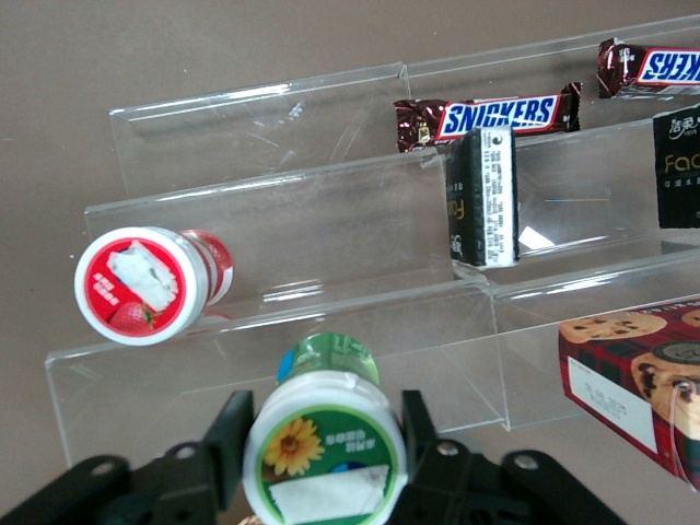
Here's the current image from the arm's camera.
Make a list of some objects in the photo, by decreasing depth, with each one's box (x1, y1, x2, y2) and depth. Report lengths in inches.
1. clear acrylic display rack: [46, 16, 700, 464], 14.1 in
2. snickers bar: [394, 82, 581, 152], 12.4 in
3. snickers bar: [597, 38, 700, 98], 12.3 in
4. red cookie box: [559, 296, 700, 489], 6.4 in

